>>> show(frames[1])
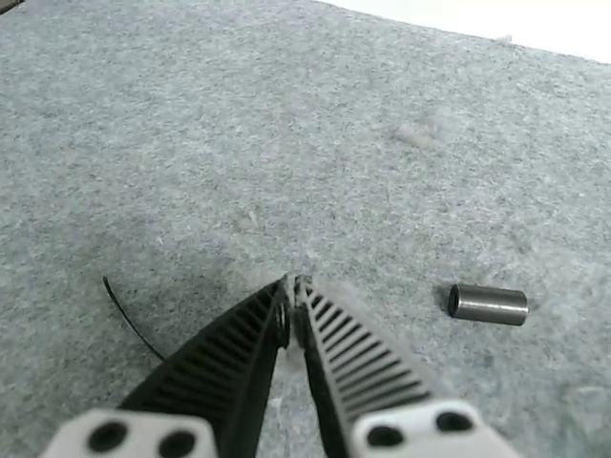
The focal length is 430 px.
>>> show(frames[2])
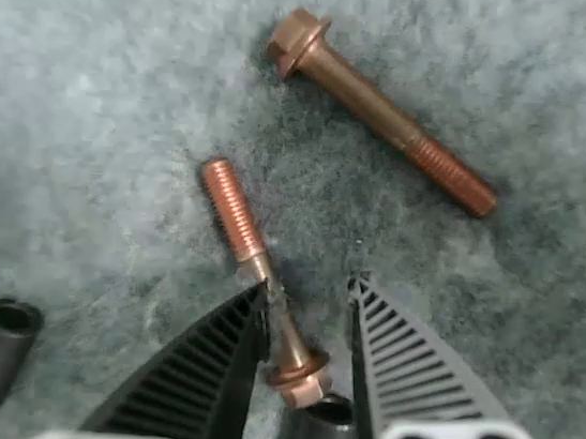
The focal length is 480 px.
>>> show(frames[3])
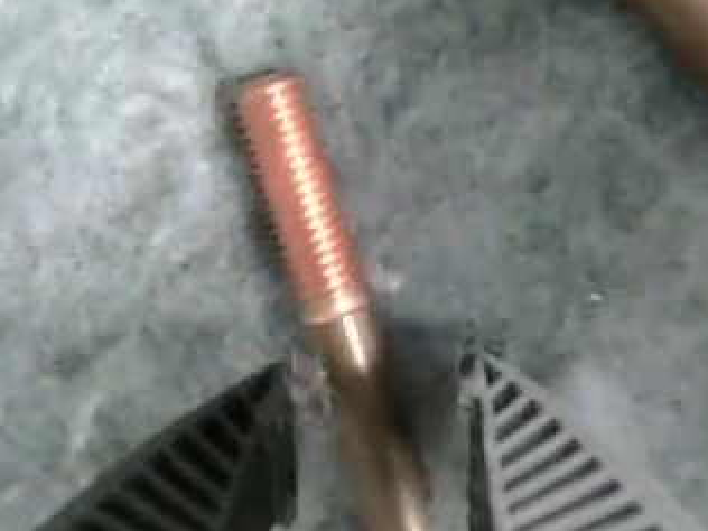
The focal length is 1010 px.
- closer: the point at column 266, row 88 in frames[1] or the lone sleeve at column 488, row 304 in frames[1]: The lone sleeve at column 488, row 304 in frames[1].
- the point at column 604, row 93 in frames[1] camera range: 35.0 centimeters.
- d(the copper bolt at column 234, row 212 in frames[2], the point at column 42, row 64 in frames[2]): 8.1 centimeters.
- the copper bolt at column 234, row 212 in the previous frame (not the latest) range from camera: 14.2 centimeters.
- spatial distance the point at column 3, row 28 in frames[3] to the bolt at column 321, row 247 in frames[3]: 5.2 centimeters.
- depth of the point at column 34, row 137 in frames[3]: 13.6 centimeters.
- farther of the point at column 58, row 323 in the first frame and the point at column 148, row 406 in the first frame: The point at column 58, row 323 in the first frame.
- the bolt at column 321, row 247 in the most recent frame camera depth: 12.6 centimeters.
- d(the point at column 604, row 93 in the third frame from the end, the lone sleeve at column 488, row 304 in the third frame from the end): 25.2 centimeters.
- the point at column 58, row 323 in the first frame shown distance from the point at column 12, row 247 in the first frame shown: 6.4 centimeters.
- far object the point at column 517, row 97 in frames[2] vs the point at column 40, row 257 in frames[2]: The point at column 40, row 257 in frames[2].
